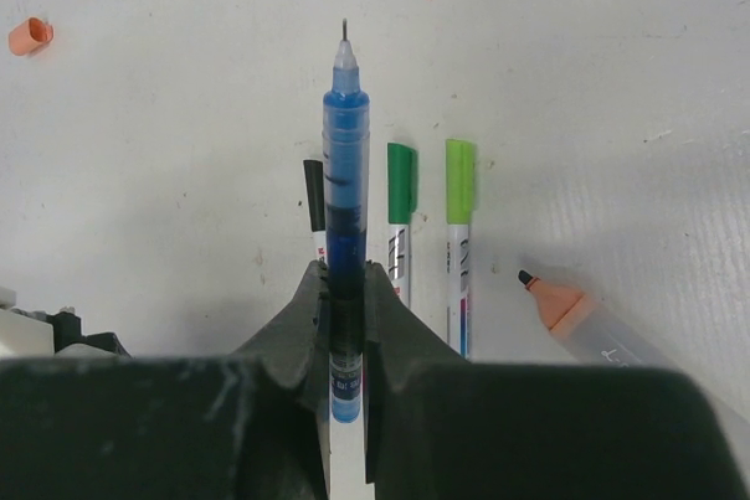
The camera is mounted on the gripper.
Question: Would moving the blue pen at (345,118) a bit to the right, as the camera sees it, bring it sideways closer to the lime pen at (458,149)? Answer in JSON.
Answer: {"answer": "yes"}

Question: Switching sharp focus from the lime pen at (458,149) to the blue pen at (345,118), should the focus distance move farther or nearer? Answer in JSON.
Answer: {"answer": "nearer"}

Question: Suppose both were swapped for identical balls at the same spots. Which ball would appear larger, the blue pen at (345,118) or the lime pen at (458,149)? Answer in JSON.
Answer: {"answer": "the blue pen"}

Question: Which sideways direction, left or right, would not bring the gripper nearer to the lime pen at (458,149) as the camera sees it? Answer in JSON.
Answer: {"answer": "left"}

